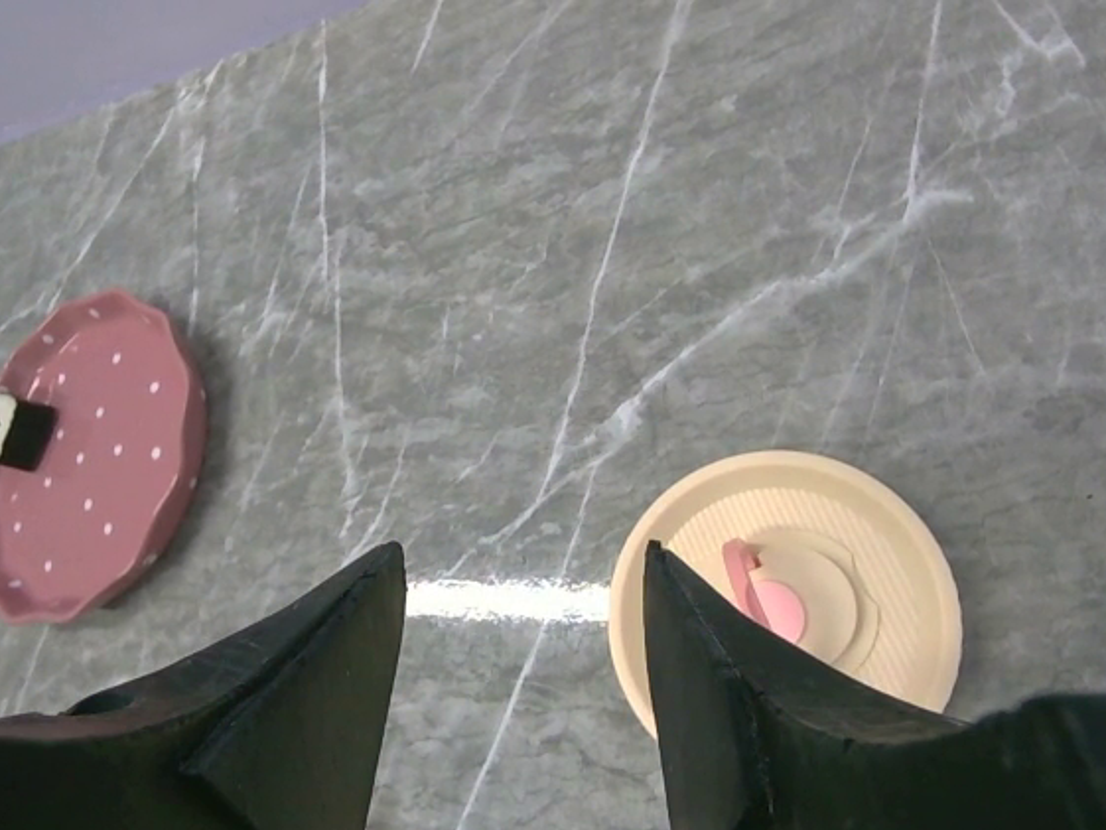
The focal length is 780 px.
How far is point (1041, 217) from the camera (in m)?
0.269
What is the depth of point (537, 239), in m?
0.359
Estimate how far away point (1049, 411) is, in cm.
25.4
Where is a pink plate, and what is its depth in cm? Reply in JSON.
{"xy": [89, 466], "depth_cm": 44.6}
